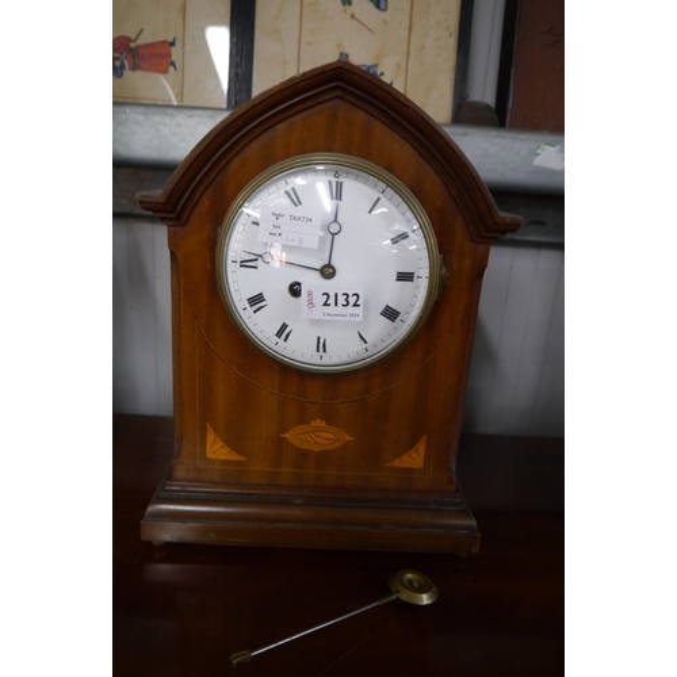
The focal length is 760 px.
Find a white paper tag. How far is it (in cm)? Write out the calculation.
Pixel: (290, 226)
Endpoints: (260, 224), (318, 230)
Apparent size = √((318 − 260)² + (230 − 224)²) = 58 px
Physical size ≈ 3.7 cm
Distance from the camera = focal length × physical size / apparent size = 760 × 3.7 / 58 = 48.5 cm
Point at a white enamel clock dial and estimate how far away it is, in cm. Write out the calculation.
Pixel: (328, 263)
Endpoints: (228, 214), (428, 312)
Apparent size = √((428 − 228)² + (312 − 214)²) = 223 px
Physical size ≈ 14.2 cm
Distance from the camera = focal length × physical size / apparent size = 760 × 14.2 / 223 = 48.4 cm
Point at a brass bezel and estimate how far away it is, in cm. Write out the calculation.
Pixel: (378, 175)
Endpoints: (234, 202), (429, 308)
Apparent size = √((429 − 234)² + (308 − 202)²) = 222 px
Physical size ≈ 13.9 cm
Distance from the camera = focal length × physical size / apparent size = 760 × 13.9 / 222 = 47.6 cm
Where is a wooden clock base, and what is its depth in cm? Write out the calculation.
Pixel: (309, 519)
Endpoints: (146, 511), (477, 530)
Apparent size = √((477 − 146)² + (530 − 511)²) = 332 px
Physical size ≈ 22.4 cm
Distance from the camera = focal length × physical size / apparent size = 760 × 22.4 / 332 = 51.3 cm
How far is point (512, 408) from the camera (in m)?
0.767
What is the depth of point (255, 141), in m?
0.479
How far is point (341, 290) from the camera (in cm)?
48.8
